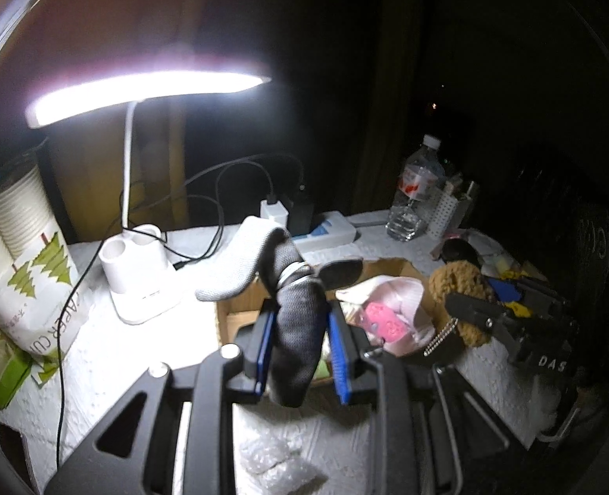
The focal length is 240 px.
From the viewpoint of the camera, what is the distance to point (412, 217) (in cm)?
44.5

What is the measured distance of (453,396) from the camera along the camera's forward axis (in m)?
0.054

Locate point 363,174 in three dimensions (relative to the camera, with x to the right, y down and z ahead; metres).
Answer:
(0.259, -0.317, 0.996)

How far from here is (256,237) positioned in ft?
0.375

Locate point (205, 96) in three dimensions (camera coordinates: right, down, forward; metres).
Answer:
(-0.188, -0.290, 0.366)

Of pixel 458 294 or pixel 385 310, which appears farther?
pixel 385 310

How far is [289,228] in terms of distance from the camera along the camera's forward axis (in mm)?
369

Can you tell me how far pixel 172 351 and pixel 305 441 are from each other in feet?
0.573

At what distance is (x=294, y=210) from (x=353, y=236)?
5.40 inches

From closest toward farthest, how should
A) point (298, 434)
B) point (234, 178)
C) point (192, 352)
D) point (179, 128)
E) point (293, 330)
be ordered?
point (293, 330)
point (298, 434)
point (192, 352)
point (179, 128)
point (234, 178)

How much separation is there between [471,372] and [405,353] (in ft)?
0.566

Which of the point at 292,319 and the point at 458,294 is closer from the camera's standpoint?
the point at 292,319

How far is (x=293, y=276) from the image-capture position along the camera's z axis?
4.29 inches

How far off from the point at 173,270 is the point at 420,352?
363mm

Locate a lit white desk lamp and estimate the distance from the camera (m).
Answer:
(144, 88), 0.087 m

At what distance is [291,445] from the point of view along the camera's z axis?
0.578ft

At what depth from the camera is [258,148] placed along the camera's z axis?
52.1 centimetres

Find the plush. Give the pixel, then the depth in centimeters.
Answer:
(458, 284), 14.9 centimeters

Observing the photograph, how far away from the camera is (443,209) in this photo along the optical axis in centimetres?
47.2

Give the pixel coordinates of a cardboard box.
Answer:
(231, 319)
